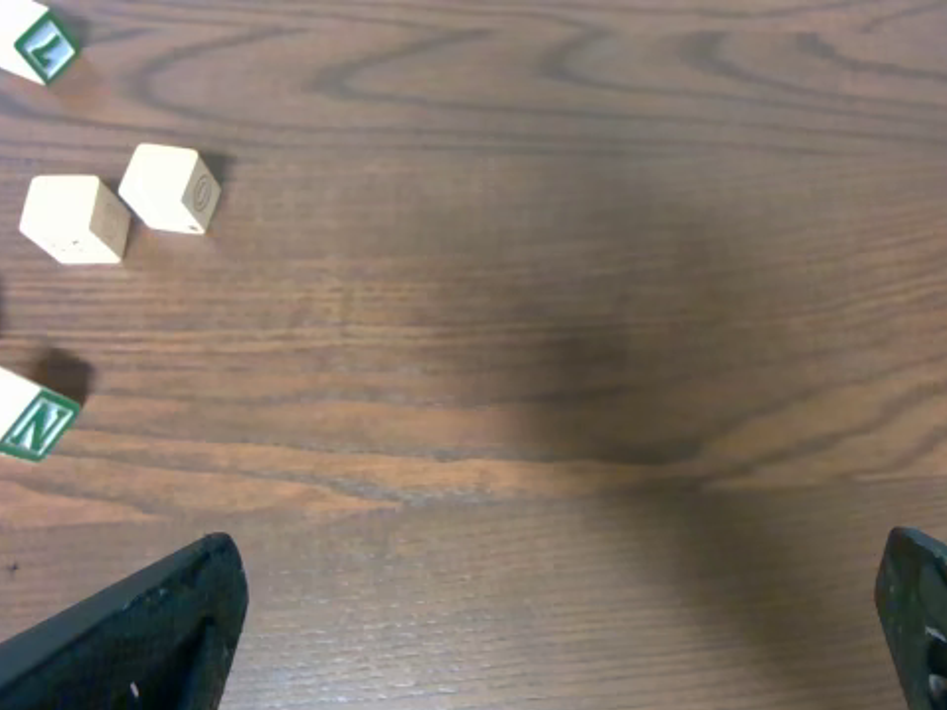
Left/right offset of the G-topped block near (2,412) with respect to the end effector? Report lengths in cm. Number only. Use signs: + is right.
-22.5
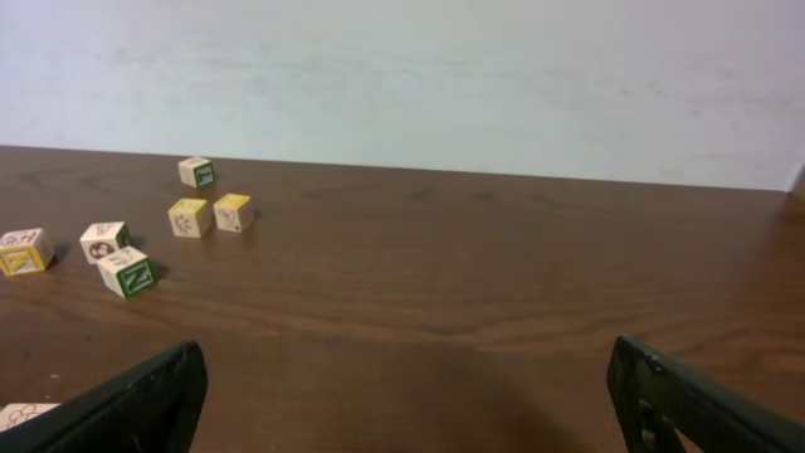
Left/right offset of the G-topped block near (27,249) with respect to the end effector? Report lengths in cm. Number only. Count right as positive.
-33.8
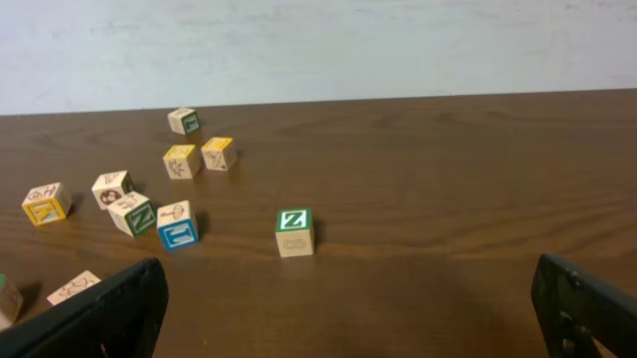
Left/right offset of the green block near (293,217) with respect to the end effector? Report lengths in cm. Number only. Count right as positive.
-4.5
